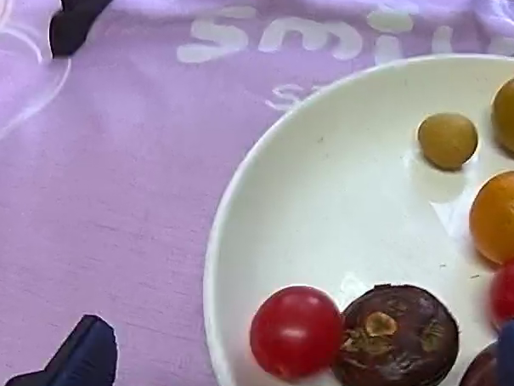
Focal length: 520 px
Compared with panning right, does panning the camera left carry more or less chance of the olive-yellow fruit at pixel (447, 139) blocking the middle of the view?
1) more
2) less
Answer: 2) less
If motion from the red tomato at pixel (296, 327)'s position to the olive-yellow fruit at pixel (447, 139)'s position continued one more equal step, would it end up to the right or left of the olive-yellow fruit at pixel (447, 139)?
1) left
2) right
Answer: 2) right
If a depth map placed the olive-yellow fruit at pixel (447, 139) at the distance where the red tomato at pixel (296, 327) really is, would the mapped distance for the olive-yellow fruit at pixel (447, 139) be too high or too low?
1) too high
2) too low
Answer: 2) too low
Suppose a depth sensor read the olive-yellow fruit at pixel (447, 139) as exactly as far away as the red tomato at pixel (296, 327), and the reading for the red tomato at pixel (296, 327) was accurate. Was the reading for the olive-yellow fruit at pixel (447, 139) too high or too low?
1) too low
2) too high
Answer: 1) too low
